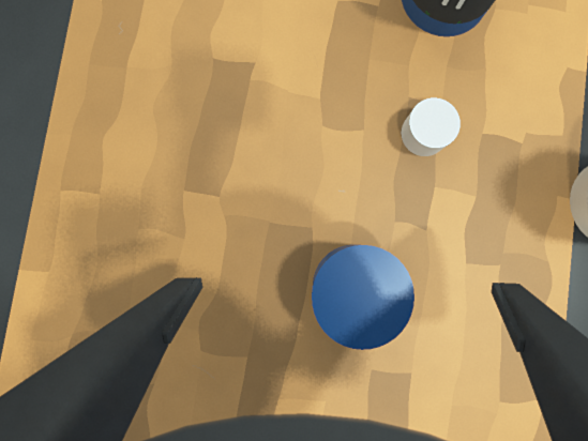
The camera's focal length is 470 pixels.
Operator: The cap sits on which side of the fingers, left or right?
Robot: The answer is right.
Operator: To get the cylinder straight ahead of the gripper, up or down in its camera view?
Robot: It has to go down to point at the cylinder.
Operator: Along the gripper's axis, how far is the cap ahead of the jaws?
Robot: 0.086 meters ahead.
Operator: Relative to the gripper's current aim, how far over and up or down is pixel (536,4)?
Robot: It needs 0.096 meters to the right and 0.085 meters up.
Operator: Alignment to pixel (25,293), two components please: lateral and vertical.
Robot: Move the gripper 0.155 meters to the left and 0.043 meters down.
